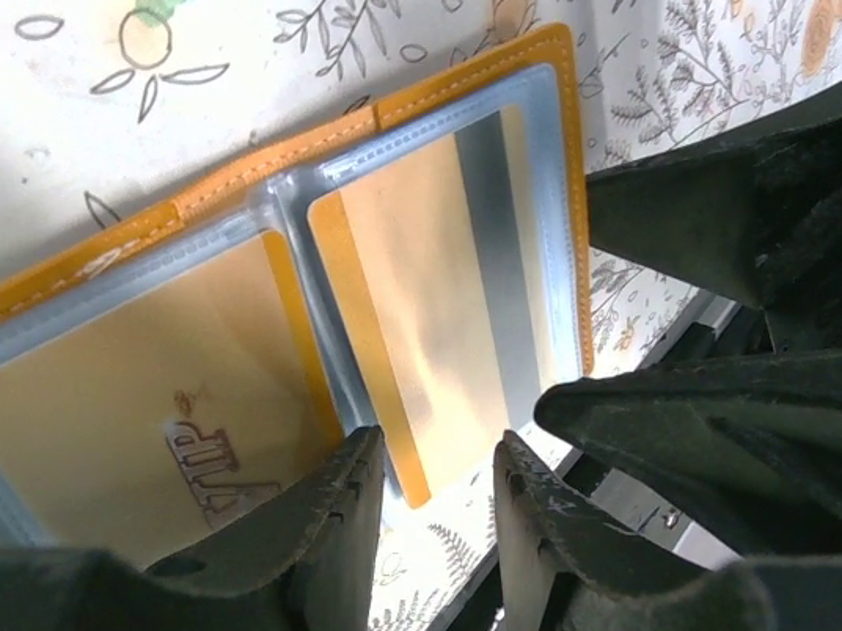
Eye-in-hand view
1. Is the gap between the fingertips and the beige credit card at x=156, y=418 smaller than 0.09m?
yes
